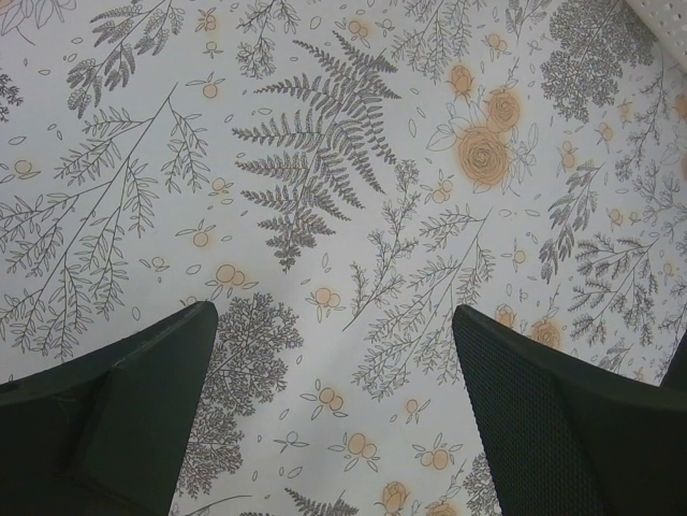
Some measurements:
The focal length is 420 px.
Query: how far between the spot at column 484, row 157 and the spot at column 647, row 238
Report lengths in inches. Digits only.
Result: 6.5
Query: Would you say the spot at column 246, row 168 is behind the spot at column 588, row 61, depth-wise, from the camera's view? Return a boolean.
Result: false
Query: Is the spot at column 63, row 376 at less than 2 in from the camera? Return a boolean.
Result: false
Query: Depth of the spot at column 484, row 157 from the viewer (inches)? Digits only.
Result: 11.8
